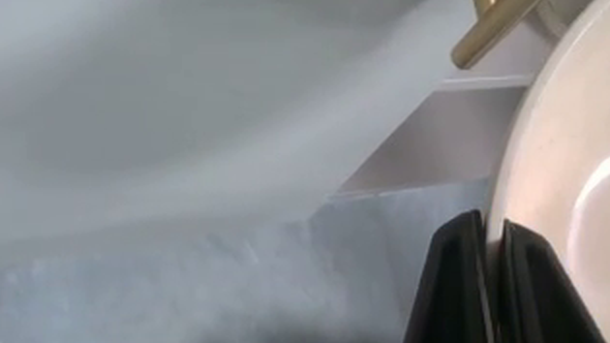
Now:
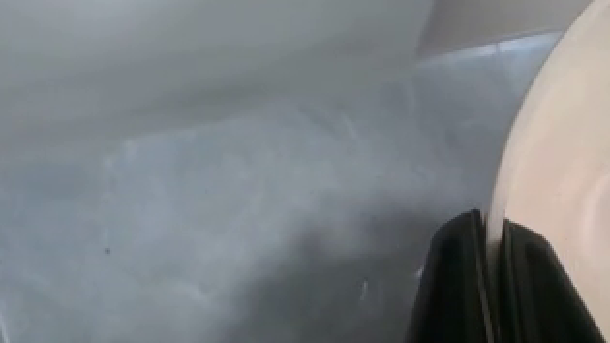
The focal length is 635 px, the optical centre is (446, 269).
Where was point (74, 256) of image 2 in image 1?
out of view
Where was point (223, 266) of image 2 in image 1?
out of view
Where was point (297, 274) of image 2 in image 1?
out of view
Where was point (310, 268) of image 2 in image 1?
out of view
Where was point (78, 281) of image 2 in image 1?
out of view
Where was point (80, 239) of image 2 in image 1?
out of view
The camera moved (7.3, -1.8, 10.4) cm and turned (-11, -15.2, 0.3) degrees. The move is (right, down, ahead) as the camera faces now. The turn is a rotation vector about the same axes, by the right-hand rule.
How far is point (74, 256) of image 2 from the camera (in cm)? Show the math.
In image 1: out of view, so can't triangulate
Depth ≈ 63.1 cm
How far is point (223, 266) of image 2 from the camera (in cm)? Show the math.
In image 1: out of view, so can't triangulate
Depth ≈ 66.2 cm
